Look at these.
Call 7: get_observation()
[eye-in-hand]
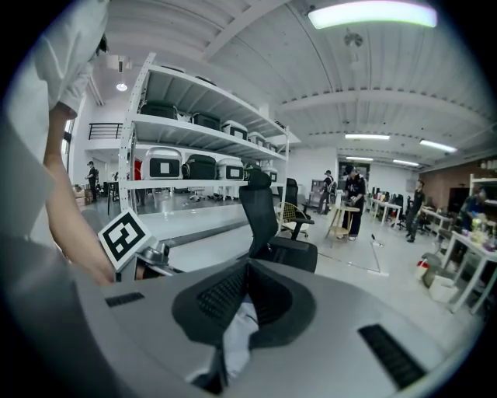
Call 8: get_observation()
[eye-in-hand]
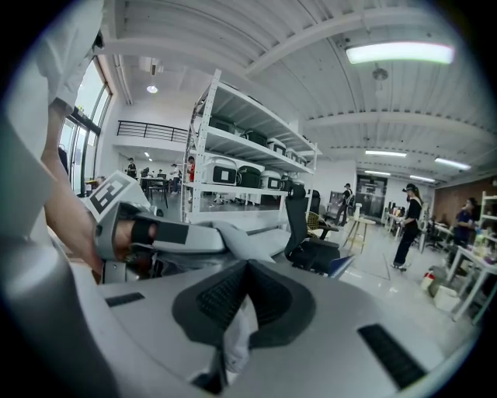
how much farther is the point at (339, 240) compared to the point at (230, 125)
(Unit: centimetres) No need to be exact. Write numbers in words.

one hundred forty-eight centimetres

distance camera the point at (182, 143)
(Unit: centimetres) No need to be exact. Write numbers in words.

five hundred fifty-two centimetres

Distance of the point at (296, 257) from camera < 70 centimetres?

no

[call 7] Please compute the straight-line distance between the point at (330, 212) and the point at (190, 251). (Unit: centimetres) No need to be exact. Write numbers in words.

four hundred seventy centimetres

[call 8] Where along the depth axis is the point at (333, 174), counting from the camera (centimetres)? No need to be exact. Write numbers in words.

four hundred forty-five centimetres

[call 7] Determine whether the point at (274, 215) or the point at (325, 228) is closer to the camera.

the point at (274, 215)

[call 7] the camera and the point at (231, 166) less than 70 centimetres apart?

no

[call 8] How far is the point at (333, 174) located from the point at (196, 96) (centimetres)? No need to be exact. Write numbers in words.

six hundred nine centimetres

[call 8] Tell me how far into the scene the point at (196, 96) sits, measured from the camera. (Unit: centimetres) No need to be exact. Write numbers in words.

two hundred eighty-nine centimetres

